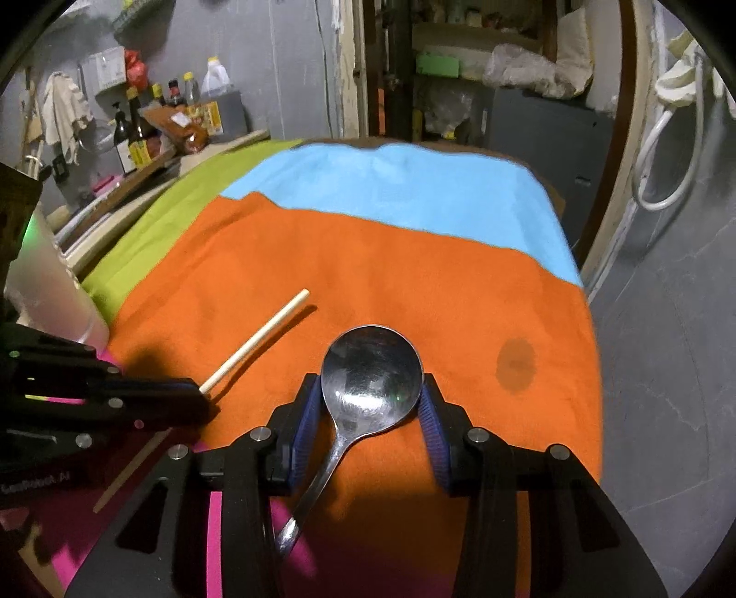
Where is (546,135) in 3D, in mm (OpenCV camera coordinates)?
(613, -580, 676)

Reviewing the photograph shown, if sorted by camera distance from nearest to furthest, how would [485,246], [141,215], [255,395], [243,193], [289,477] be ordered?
[289,477] < [255,395] < [485,246] < [243,193] < [141,215]

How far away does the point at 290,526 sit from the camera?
83 mm

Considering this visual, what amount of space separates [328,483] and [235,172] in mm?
366

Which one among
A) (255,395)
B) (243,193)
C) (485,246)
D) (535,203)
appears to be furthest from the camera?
(243,193)

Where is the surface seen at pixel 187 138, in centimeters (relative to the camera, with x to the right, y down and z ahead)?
(-45.5, -43.3, 52.0)

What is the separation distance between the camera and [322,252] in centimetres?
19.8

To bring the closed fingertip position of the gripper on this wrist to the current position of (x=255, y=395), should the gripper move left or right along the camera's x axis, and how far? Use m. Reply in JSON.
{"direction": "left", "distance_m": 0.056}

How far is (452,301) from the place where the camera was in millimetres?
162

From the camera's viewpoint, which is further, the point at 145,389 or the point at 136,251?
the point at 136,251

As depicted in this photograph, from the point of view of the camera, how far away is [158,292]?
0.601 ft

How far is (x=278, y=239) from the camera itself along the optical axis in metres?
0.21

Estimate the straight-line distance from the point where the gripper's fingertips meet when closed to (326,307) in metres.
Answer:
0.06

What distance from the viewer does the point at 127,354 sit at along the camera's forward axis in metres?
0.14

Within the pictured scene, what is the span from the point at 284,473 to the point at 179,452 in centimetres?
3.4

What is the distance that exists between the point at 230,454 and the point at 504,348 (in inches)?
5.34

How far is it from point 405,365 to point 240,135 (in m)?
0.74

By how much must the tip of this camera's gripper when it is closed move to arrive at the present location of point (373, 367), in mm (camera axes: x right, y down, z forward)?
(2, -12, -13)

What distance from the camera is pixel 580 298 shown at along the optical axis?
0.515 feet

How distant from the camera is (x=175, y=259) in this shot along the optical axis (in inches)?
8.12

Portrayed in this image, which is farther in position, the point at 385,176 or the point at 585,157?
the point at 585,157

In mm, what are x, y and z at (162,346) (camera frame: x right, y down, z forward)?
(-133, 26, 150)

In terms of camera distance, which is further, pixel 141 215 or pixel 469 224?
pixel 141 215

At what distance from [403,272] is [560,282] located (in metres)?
0.12

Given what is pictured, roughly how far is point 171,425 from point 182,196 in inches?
12.25

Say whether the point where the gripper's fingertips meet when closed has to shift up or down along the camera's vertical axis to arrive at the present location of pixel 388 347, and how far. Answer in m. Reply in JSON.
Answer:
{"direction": "up", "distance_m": 0.019}

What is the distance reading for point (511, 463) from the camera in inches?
2.46
